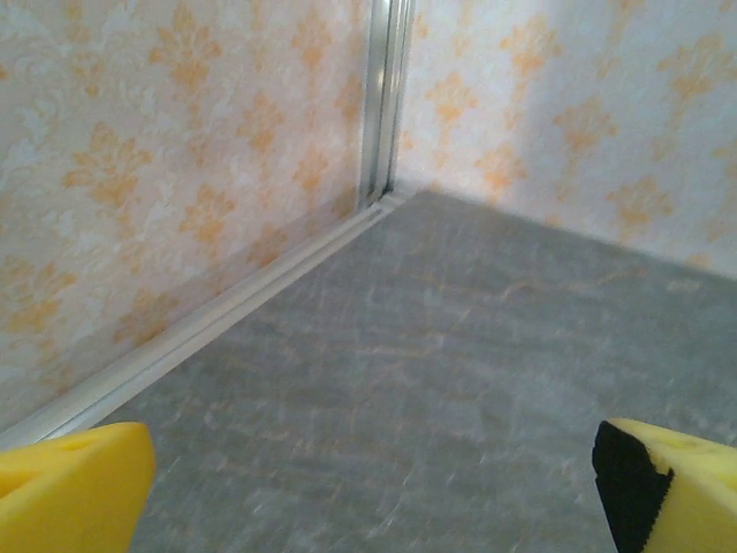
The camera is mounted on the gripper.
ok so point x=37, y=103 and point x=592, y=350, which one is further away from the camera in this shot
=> point x=592, y=350
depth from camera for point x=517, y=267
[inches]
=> 16 inches
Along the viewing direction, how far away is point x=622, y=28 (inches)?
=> 16 inches
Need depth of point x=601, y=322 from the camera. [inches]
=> 13 inches
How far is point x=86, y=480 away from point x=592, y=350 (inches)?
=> 12 inches
